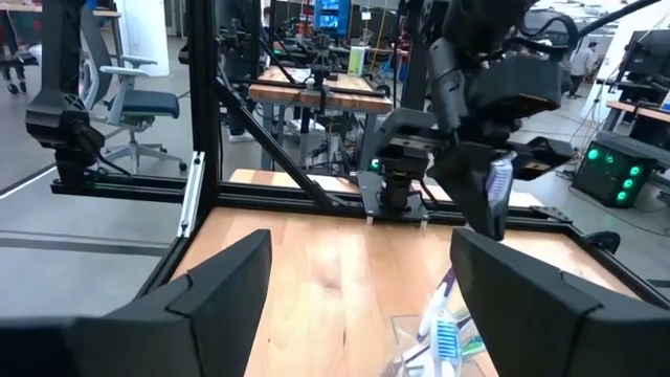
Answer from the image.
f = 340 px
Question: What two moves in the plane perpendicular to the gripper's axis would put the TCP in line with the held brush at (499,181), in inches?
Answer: right by 4.9, then down by 1.5

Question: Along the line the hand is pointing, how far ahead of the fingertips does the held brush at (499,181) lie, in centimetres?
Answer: 16.5

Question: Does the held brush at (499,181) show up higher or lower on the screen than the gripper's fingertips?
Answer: higher

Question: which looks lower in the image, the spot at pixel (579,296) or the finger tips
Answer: the spot at pixel (579,296)

